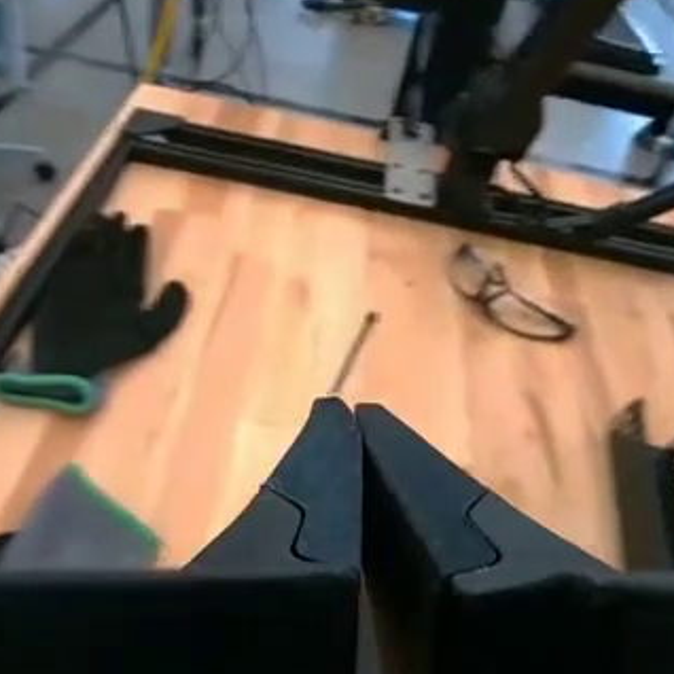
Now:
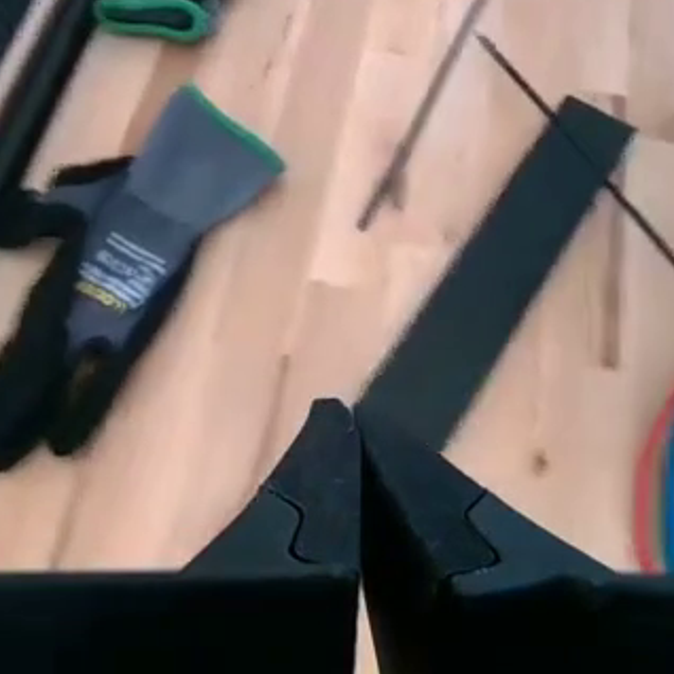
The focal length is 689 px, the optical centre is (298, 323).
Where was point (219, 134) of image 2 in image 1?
[99, 513]
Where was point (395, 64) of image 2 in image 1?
[267, 436]
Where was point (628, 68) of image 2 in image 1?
[469, 439]
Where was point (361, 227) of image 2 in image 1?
hidden
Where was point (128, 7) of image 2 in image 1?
[21, 382]
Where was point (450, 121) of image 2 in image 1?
hidden
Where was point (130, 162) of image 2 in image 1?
[10, 539]
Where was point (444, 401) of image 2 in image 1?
out of view
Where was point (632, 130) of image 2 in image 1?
hidden
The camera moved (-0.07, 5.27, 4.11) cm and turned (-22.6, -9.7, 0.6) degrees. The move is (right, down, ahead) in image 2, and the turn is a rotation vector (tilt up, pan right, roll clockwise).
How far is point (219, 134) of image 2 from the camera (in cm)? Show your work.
In image 1: (99, 513)
Lens distortion: small
With the camera's turn undone = (99, 513) rotated by (22.6, 9.7, -0.6) degrees = (226, 235)
Parallax in y = 235 − 134 = 101 px
Pixels from centre = 235 − 323 = -88 px
Depth = (focal length × move down − pixels from centre × move ahead) / parallax = (689 × 5.27 − (-88) × 4.11) / 101 = (3631.03 − (-361.68)) / 101 = 3992.71 / 101 = 39.5 cm
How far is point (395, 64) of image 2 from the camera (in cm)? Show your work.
In image 1: (267, 436)
Lens distortion: small
With the camera's turn undone = (267, 436) rotated by (22.6, 9.7, -0.6) degrees = (386, 159)
Parallax in y = 159 − 64 = 95 px
Pixels from centre = 159 − 323 = -164 px
Depth = (focal length × move down − pixels from centre × move ahead) / parallax = (689 × 5.27 − (-164) × 4.11) / 95 = (3631.03 − (-674.04)) / 95 = 4305.07 / 95 = 45.3 cm
